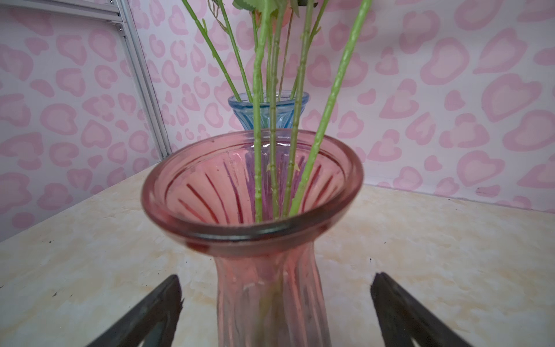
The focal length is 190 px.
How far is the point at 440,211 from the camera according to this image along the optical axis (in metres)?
0.378

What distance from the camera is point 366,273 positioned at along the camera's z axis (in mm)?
276

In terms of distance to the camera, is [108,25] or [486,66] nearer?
[486,66]

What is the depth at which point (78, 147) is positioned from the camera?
0.519 meters

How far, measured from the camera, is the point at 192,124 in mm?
650

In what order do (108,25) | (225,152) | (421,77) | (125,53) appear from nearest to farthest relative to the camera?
(225,152)
(421,77)
(108,25)
(125,53)

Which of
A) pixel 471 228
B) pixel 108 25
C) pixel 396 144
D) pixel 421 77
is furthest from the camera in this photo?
pixel 108 25

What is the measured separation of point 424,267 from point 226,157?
1.054 ft

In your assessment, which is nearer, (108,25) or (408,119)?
(408,119)

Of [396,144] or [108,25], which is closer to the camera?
[396,144]

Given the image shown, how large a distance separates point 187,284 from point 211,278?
34 millimetres

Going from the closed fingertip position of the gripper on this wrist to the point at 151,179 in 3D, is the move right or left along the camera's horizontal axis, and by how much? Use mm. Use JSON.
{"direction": "left", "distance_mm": 53}

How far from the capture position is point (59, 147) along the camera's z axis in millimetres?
486

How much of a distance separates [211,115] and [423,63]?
53.7 centimetres

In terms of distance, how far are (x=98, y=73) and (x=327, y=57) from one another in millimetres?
615

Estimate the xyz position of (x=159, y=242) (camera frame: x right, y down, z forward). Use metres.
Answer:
(-0.207, 0.113, 0.346)

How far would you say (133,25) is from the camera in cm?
56.7

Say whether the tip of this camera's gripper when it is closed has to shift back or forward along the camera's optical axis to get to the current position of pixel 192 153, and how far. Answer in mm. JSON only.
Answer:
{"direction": "forward", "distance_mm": 19}

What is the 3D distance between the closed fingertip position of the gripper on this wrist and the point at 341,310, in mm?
195

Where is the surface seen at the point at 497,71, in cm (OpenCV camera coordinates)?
(38.6, -16.8, 33.7)

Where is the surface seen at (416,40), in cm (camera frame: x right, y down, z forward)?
(26.3, -23.4, 36.2)

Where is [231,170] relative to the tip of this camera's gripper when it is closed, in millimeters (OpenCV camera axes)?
(-28, -53, 36)

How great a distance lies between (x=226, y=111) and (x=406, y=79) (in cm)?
45.2

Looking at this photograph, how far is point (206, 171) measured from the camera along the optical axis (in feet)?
0.387

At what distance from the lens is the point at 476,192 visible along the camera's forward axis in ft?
1.381

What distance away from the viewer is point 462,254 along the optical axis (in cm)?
29.4

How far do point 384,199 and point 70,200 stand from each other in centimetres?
79.2
